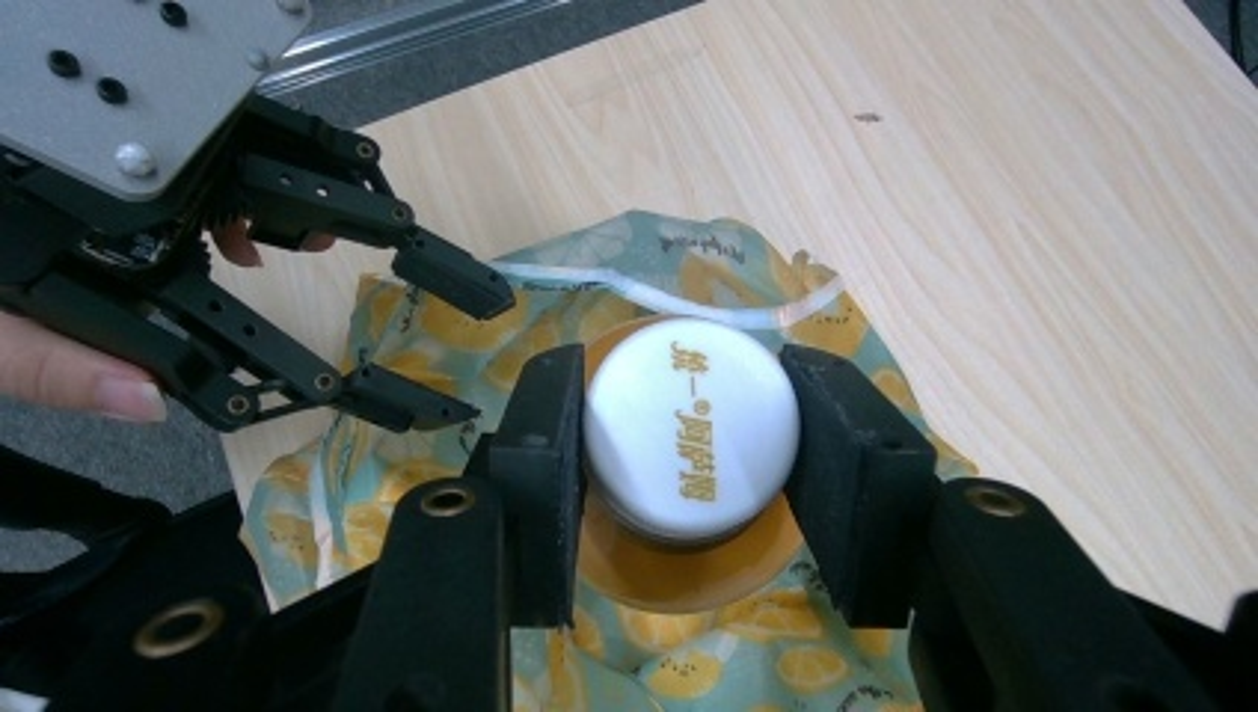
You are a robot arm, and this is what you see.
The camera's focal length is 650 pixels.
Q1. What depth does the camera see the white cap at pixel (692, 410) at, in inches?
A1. It's 3.6 in away.

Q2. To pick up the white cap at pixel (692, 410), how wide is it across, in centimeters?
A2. Something like 3.0 cm.

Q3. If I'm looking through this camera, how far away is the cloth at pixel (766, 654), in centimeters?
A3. That's 24.8 cm.

